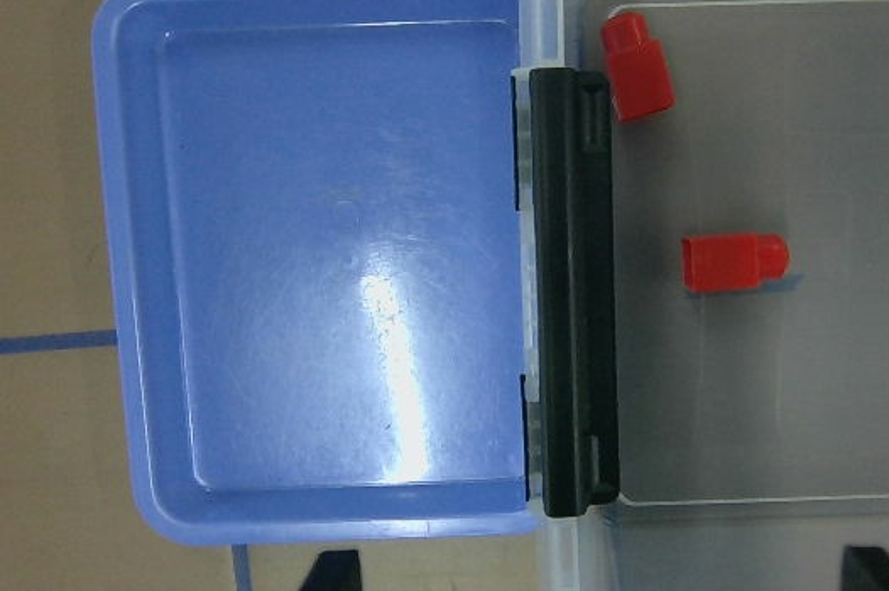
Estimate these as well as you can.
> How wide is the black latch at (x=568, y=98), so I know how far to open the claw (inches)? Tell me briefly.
The physical width of the black latch at (x=568, y=98) comes out to 1.2 inches.
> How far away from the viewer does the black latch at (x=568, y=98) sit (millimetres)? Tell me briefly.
The black latch at (x=568, y=98) lies at roughly 303 millimetres from the camera.
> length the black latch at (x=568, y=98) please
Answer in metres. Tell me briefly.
The maximum extent of the black latch at (x=568, y=98) is roughly 0.176 metres.
